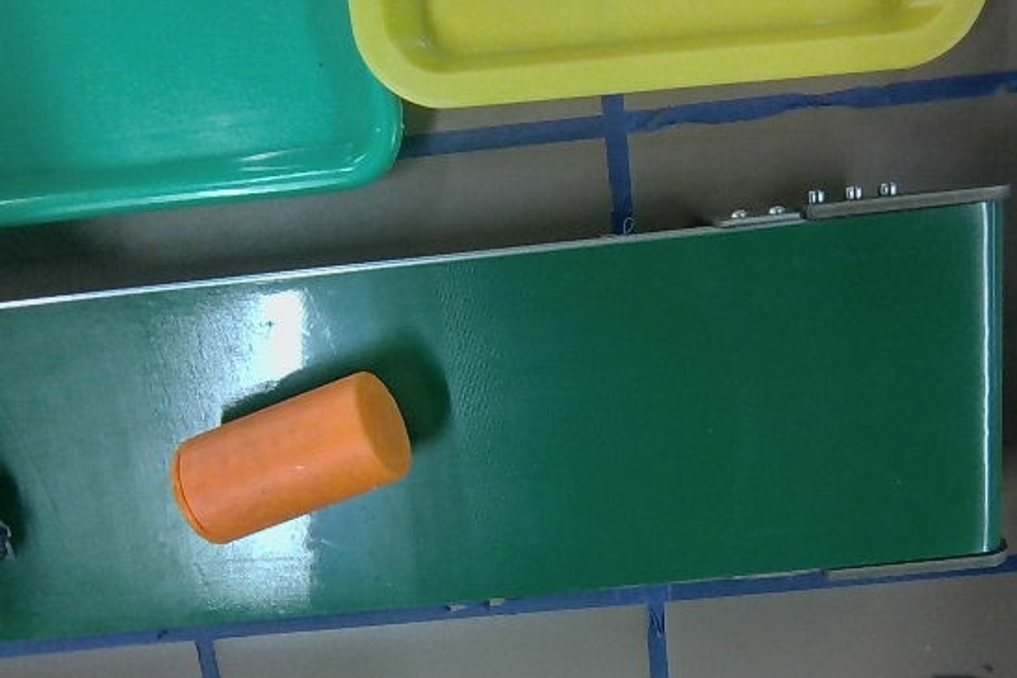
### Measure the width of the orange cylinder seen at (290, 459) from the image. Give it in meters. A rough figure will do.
I'd put it at 0.05 meters.

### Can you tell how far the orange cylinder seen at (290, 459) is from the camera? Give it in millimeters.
Close to 343 millimeters.

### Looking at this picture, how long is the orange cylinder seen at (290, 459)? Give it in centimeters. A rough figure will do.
It's about 10 centimeters long.

